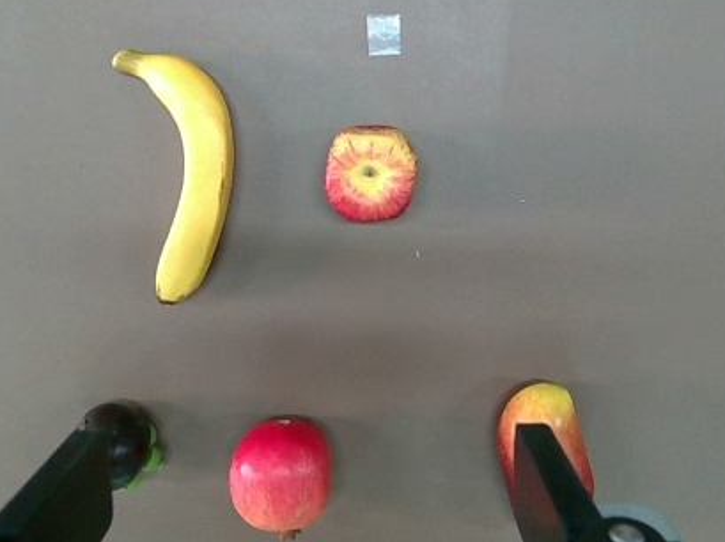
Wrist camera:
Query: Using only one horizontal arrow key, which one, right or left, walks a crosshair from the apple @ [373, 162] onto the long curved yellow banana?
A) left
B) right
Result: A)
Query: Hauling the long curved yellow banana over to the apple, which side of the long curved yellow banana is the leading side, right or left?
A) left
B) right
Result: B)
